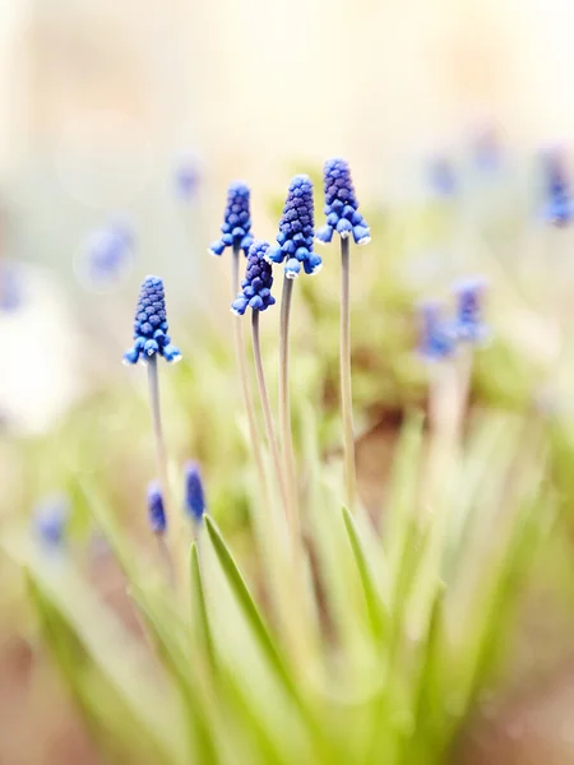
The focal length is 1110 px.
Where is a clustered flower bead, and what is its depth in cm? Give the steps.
Location: (296, 231)
Edges: (294, 278), (300, 175)
Span in pixels = √((300 - 294)² + (278 - 175)²) = 103 px
Actual span ≈ 2.8 cm
Depth = focal length × actual span / span in pixels = 1110 × 2.8 / 103 = 30.2 cm
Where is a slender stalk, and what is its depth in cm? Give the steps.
Location: (347, 380)
Edges: (345, 237), (352, 510)
Span in pixels = √((352 - 345)² + (510 - 237)²) = 273 px
Actual span ≈ 8.6 cm
Depth = focal length × actual span / span in pixels = 1110 × 8.6 / 273 = 35.0 cm
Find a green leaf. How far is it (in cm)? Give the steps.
Location: (366, 578)
Edges: (343, 505), (382, 636)
Span in pixels = √((382 - 343)² + (636 - 505)²) = 137 px
Actual span ≈ 4.6 cm
Depth = focal length × actual span / span in pixels = 1110 × 4.6 / 137 = 37.3 cm
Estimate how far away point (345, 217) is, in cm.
31.5
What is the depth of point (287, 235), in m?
0.304
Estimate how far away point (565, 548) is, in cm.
49.4
